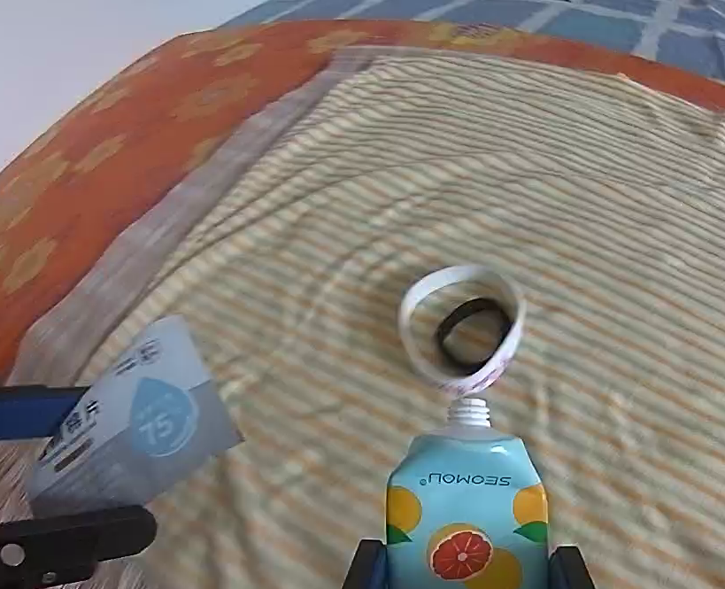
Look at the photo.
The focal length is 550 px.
How far is the spot at pixel (290, 537) located from the spot at pixel (449, 572)?
A: 0.21 metres
B: 0.07 metres
C: 0.12 metres
Answer:
C
If you stretched a string from the spot at pixel (106, 514) straight to the spot at pixel (62, 267), how long would it be?
A: 0.34 metres
B: 0.61 metres
C: 1.09 metres
D: 1.95 metres
Answer:
A
Which one is deeper in the image, the spot at pixel (346, 174) or the spot at pixel (449, 572)?
A: the spot at pixel (346, 174)
B: the spot at pixel (449, 572)
Answer:
A
How long would a straight line from the spot at pixel (637, 339) to the spot at pixel (346, 174) be?
A: 0.22 metres
B: 0.35 metres
Answer:
A
How far away from the viewer does the spot at pixel (290, 537) sit?
A: 0.35 metres
B: 0.07 metres
C: 0.12 metres
D: 0.21 metres
Answer:
D
Is it the spot at pixel (637, 339) or the spot at pixel (47, 498) that's farther from the camera?
A: the spot at pixel (637, 339)
B: the spot at pixel (47, 498)
Answer:
A
